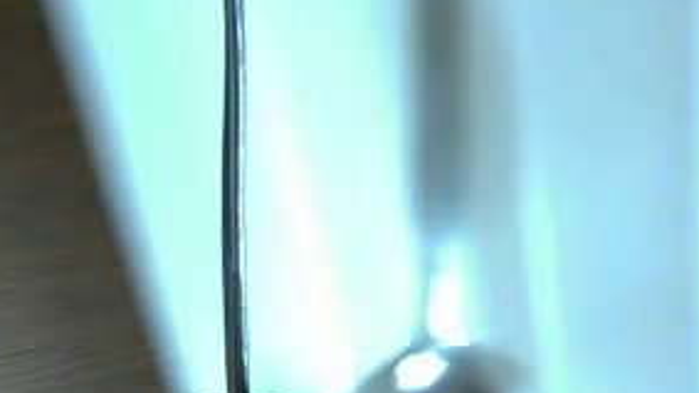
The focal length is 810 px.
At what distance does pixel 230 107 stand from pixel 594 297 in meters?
0.096

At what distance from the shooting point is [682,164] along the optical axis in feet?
0.616

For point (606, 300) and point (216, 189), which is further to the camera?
point (606, 300)

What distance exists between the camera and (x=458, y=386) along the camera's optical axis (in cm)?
20.0

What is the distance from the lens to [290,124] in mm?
166

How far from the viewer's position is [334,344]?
0.188 metres

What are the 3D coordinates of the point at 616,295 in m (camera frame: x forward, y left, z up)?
(0.195, -0.061, -0.023)

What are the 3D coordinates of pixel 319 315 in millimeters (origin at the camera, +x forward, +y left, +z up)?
(184, 7, -27)

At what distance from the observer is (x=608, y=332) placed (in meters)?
0.198

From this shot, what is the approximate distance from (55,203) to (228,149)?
0.038 m

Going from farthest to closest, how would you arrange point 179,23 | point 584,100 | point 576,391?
1. point 576,391
2. point 584,100
3. point 179,23

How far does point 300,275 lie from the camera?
0.589 ft

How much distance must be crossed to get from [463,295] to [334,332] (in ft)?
0.101

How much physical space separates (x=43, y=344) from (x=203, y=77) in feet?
0.232

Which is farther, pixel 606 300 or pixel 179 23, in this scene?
pixel 606 300

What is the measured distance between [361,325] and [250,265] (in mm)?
30

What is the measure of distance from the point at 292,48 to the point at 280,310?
0.060 metres

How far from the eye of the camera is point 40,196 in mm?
161

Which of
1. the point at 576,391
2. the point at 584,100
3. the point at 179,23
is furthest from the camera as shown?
the point at 576,391

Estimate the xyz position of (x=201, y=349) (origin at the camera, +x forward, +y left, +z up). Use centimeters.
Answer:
(18.3, 3.4, -3.5)

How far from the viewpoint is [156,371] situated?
0.599ft

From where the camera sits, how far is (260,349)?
0.606ft

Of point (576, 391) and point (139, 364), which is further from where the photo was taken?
point (576, 391)
